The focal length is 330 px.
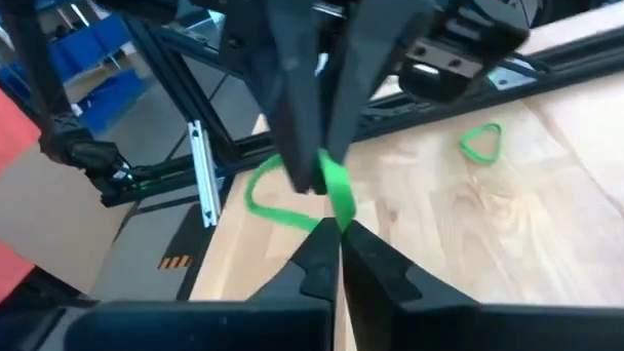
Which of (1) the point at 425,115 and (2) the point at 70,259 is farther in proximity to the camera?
(2) the point at 70,259

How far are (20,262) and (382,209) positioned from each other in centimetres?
202.5

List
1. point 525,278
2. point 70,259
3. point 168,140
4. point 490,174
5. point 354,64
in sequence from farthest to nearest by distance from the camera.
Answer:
1. point 168,140
2. point 70,259
3. point 490,174
4. point 525,278
5. point 354,64

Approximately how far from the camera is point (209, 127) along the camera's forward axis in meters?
0.493

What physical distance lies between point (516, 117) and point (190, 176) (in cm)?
49.5

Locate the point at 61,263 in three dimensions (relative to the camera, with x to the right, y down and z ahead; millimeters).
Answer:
(-1371, 480, 1802)

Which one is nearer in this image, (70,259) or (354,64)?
(354,64)

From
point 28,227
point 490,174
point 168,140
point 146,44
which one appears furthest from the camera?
point 168,140

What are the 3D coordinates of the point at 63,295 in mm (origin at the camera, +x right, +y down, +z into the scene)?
(-1369, 658, 1814)

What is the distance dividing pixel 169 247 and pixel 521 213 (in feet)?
6.273

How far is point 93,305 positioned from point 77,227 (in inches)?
19.87

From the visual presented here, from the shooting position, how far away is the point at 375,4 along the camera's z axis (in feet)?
0.393

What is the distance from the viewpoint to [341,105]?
4.41 inches

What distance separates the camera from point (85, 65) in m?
3.382

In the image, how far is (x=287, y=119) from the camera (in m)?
0.110

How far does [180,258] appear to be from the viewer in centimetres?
178.2

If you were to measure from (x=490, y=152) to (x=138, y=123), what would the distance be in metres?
3.719

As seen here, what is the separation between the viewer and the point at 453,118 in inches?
17.59

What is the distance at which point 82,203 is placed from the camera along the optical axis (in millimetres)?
2067

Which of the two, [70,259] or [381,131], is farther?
[70,259]

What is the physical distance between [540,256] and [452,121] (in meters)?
0.220

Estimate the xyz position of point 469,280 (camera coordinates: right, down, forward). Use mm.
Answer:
(131, 87, 277)

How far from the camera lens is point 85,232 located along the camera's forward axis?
2006mm
